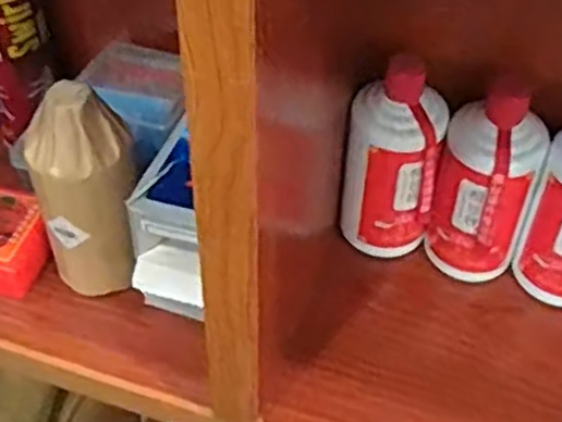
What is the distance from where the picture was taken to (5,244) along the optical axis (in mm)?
653

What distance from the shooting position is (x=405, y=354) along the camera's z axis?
65.0 centimetres

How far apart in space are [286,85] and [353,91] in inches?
2.09

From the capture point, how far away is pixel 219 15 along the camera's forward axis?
1.083ft

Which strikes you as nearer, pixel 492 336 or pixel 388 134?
pixel 388 134

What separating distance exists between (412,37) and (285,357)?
0.876 feet

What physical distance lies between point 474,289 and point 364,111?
0.616 ft

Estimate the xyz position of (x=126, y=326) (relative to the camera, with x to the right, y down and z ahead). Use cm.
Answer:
(-12.3, 9.2, 64.7)

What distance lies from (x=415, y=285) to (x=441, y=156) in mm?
128

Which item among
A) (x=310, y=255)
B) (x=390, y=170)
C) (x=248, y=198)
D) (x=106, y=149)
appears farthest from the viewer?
(x=310, y=255)

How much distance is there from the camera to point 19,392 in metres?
0.90

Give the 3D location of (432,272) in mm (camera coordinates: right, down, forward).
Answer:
(132, 53, 690)

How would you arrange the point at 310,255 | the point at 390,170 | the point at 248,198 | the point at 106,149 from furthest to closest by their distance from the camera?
1. the point at 310,255
2. the point at 390,170
3. the point at 106,149
4. the point at 248,198

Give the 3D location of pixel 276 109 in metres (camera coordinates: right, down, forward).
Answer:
(-0.004, -0.081, 0.629)

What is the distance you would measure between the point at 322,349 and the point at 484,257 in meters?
0.15

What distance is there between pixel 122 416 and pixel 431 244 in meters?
0.63

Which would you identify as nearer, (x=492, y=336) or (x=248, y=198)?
(x=248, y=198)

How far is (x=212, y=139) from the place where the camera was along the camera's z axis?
38.2cm

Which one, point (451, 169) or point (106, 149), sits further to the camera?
point (451, 169)

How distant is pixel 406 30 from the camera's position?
0.59 m

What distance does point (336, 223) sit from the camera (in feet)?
2.25

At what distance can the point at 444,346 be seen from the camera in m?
0.66

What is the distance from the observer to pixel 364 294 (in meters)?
0.67
